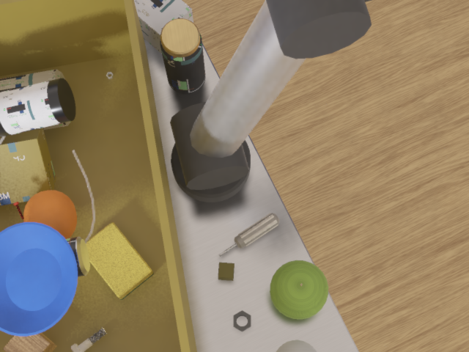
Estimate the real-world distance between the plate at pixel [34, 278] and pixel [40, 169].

roughly 0.6 ft

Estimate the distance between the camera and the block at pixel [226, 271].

roughly 4.0 ft

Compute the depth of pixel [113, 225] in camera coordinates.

roughly 4.0 ft

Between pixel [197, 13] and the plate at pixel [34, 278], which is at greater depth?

pixel [197, 13]

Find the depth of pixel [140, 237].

roughly 4.1 ft

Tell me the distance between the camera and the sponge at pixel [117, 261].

roughly 3.9 ft

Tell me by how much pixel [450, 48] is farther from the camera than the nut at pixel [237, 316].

roughly 3.0 ft

